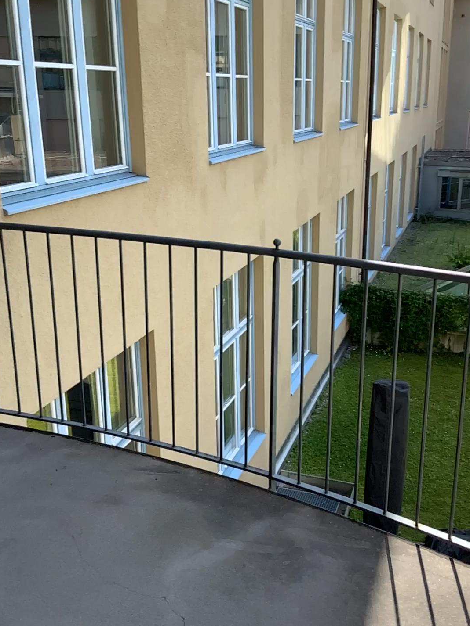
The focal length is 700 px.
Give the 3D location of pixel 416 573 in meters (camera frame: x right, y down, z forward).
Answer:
(0.62, 0.88, 2.39)

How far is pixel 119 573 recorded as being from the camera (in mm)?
2419

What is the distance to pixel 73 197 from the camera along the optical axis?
4.68 meters

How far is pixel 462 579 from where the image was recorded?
2352 mm

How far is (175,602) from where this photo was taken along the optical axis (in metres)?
2.28

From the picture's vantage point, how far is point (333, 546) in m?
2.54

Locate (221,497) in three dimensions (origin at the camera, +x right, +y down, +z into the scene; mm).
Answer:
(-54, 752, 2869)

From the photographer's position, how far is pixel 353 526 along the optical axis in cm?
265

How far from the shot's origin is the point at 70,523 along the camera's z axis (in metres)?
2.70

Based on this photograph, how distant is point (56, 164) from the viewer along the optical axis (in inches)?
181

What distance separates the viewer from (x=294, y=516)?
107 inches
